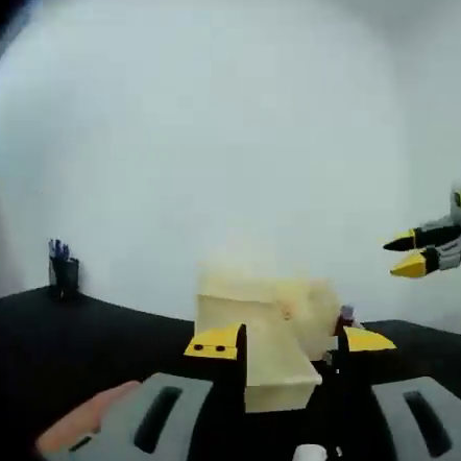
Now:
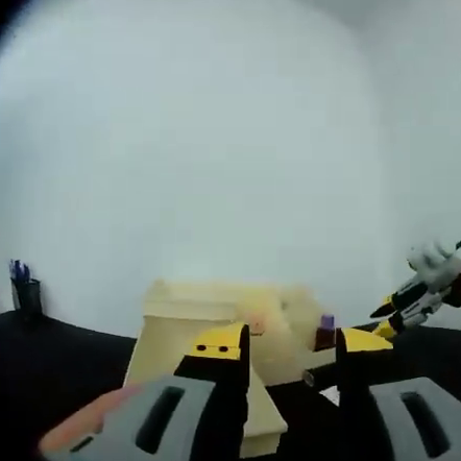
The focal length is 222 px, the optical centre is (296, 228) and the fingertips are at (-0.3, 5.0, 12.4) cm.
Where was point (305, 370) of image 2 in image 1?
[325, 351]
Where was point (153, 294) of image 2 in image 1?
[206, 276]
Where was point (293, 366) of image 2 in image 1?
[315, 347]
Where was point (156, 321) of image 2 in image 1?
[209, 301]
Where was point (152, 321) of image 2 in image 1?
[205, 301]
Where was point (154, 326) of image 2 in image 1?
[207, 305]
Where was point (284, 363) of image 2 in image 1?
[308, 344]
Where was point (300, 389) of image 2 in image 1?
[320, 367]
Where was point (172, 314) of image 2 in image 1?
[224, 295]
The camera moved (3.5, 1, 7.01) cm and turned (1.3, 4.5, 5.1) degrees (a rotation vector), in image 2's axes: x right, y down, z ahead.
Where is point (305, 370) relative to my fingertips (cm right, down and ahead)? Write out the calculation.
Same point in image 1: (325, 351)
Lens distortion: too large to triangulate
Depth by eye ≈ 31.2 cm
Right of the camera ≈ 1.4 cm
Down from the camera ≈ 23.6 cm
Offset = (right, down, depth) - fingertips = (1.4, 23.6, 31.2) - (-0.3, 5.0, 12.4) = (1.7, 18.6, 18.8) cm
Is that point where the fingertips would close? no
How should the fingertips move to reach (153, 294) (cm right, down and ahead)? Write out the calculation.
Same point in image 1: (206, 276)
Lens distortion: too large to triangulate
Depth by eye ≈ 26.5 cm
Right of the camera ≈ -21.0 cm
Down from the camera ≈ 9.8 cm
Offset = (right, down, depth) - fingertips = (-21.0, 9.8, 26.5) - (-0.3, 5.0, 12.4) = (-20.7, 4.8, 14.1) cm
Is that point where the fingertips would close? no
